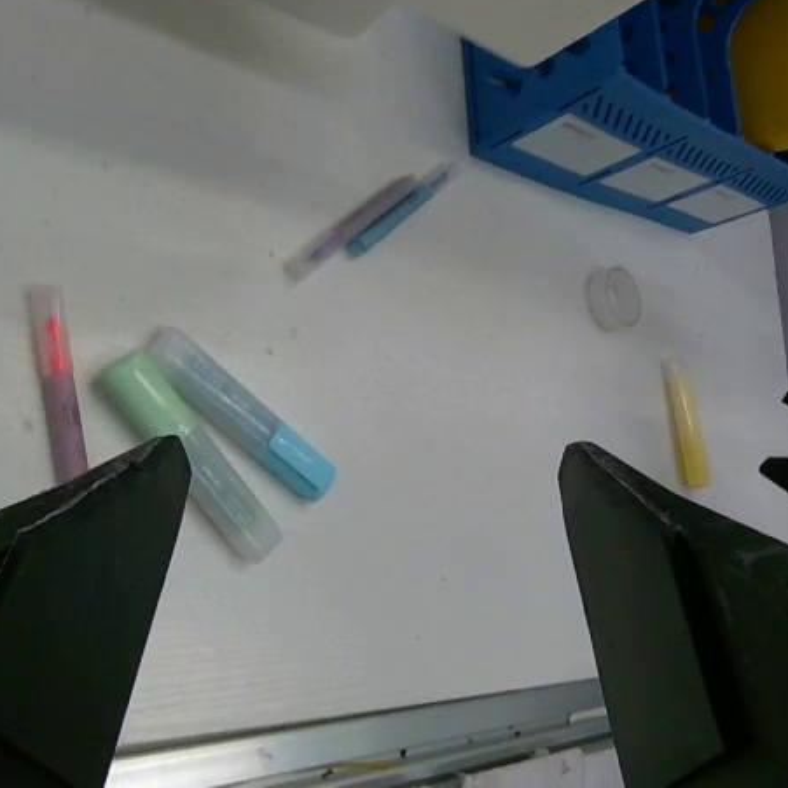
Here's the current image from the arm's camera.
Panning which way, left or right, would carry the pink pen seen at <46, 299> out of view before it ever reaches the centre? right
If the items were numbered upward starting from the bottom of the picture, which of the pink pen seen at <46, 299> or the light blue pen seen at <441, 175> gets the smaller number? the pink pen
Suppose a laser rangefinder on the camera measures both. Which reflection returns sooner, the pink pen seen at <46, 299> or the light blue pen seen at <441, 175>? the pink pen
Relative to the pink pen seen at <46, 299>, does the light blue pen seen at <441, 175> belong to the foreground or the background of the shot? the background
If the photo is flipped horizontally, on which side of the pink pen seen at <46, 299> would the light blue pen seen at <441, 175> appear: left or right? left
